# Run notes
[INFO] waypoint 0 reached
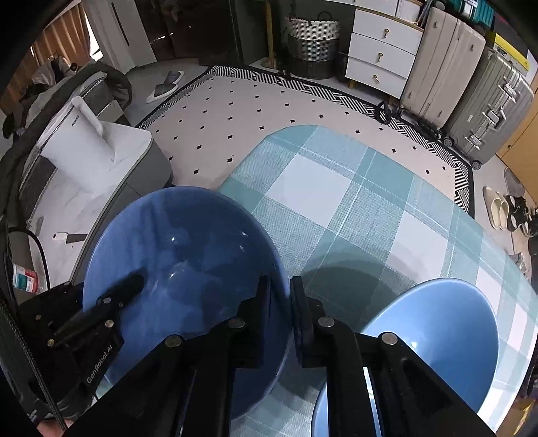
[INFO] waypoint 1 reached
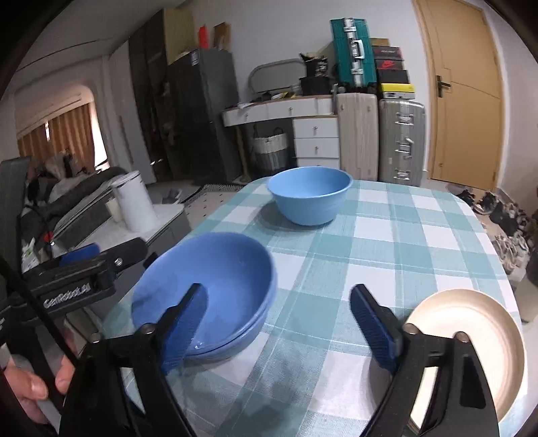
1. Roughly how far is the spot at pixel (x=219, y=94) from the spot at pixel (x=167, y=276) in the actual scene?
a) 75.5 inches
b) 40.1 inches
a
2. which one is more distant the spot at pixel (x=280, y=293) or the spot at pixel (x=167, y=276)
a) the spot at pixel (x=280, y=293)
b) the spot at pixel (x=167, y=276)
a
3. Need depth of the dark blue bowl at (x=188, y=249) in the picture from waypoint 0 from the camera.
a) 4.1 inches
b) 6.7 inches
b
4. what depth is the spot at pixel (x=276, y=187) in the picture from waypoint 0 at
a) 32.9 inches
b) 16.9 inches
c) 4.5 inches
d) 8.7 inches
d
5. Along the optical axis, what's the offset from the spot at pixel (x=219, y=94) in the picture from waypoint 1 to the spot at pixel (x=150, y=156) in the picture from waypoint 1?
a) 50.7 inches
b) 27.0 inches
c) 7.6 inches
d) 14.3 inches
b
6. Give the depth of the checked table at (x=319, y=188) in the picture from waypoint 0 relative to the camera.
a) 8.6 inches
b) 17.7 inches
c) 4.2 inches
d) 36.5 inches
a
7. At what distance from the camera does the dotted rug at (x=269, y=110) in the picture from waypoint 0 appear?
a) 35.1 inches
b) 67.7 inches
a
